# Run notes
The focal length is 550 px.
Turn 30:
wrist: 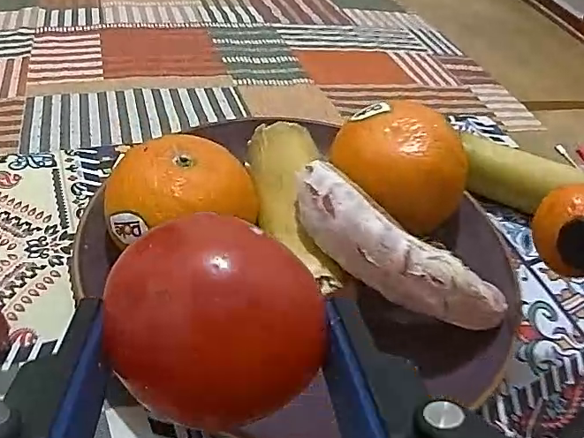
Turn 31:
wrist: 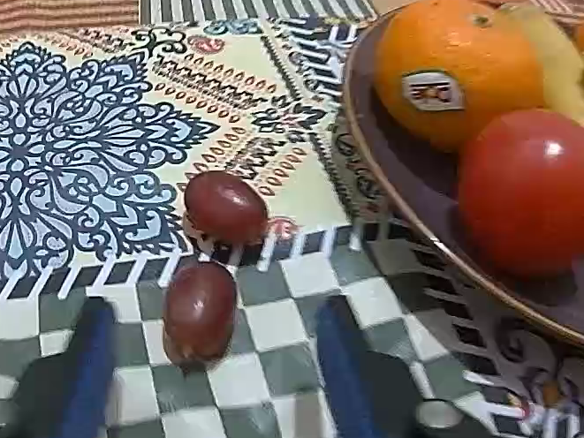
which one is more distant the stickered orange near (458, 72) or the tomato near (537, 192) The stickered orange
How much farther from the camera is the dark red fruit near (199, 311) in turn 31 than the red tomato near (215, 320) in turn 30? 1.6 in
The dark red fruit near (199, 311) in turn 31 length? ~1.1 in
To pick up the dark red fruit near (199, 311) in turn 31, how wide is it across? ~0.7 in
